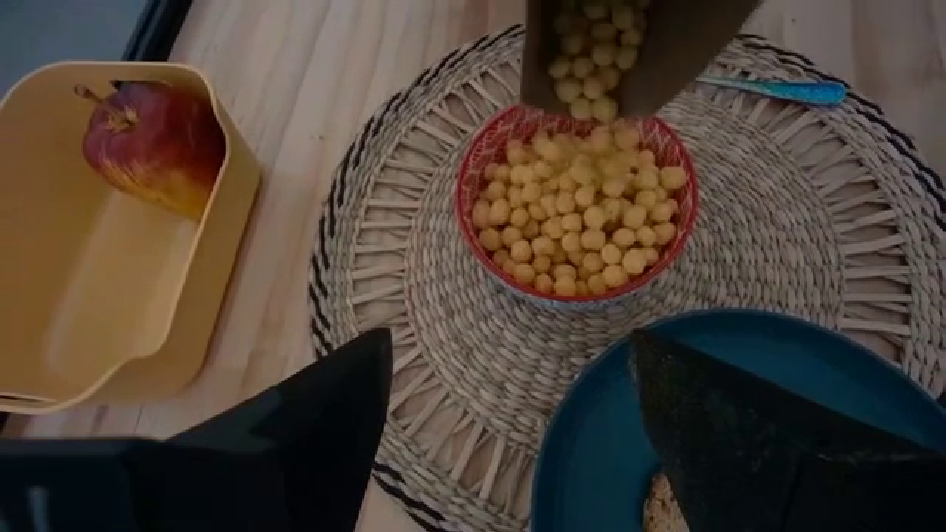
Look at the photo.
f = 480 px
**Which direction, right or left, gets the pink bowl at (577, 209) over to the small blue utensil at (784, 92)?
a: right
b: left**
a

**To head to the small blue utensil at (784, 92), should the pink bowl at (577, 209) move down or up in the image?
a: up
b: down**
a

